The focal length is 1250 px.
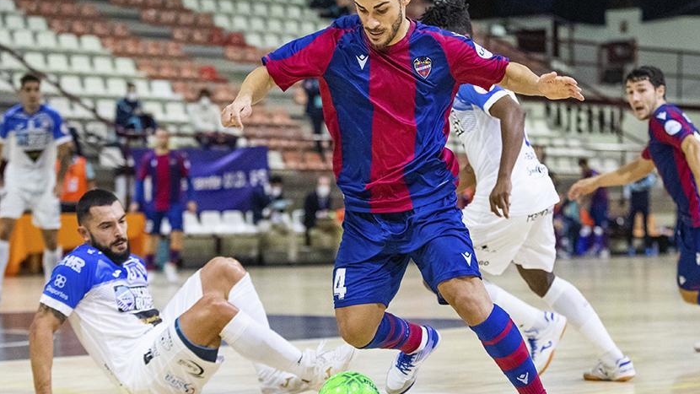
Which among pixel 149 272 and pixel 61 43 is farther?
pixel 61 43

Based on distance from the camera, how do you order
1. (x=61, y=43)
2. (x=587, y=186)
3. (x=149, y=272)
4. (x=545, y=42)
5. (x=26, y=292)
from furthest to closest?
(x=545, y=42) > (x=61, y=43) > (x=149, y=272) > (x=26, y=292) > (x=587, y=186)

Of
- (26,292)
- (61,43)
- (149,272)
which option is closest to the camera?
(26,292)

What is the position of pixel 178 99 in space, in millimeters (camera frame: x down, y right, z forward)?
(-1725, -3052, 22322)

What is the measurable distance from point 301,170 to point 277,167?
16.9 inches

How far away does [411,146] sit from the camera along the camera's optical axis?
4.75 metres

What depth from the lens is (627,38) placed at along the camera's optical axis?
32869mm

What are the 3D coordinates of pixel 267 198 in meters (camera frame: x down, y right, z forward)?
(0.03, -1.27, 19.41)

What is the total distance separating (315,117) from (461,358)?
50.0 ft

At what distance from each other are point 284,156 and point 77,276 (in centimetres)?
1681

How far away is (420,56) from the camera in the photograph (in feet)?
15.6

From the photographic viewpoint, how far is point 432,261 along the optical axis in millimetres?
4639

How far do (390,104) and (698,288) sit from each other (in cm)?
366

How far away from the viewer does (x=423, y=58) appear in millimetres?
4756

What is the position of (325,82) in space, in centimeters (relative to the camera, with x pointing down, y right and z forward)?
(-45, -10, 487)

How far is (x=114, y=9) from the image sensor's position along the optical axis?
963 inches

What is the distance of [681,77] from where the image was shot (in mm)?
31863

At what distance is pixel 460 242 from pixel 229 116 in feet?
3.25

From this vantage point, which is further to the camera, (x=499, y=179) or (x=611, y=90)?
(x=611, y=90)

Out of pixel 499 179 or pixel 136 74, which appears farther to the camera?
pixel 136 74

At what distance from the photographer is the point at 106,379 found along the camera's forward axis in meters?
6.67

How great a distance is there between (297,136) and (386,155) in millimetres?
17690

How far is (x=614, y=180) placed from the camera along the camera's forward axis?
7.67 meters
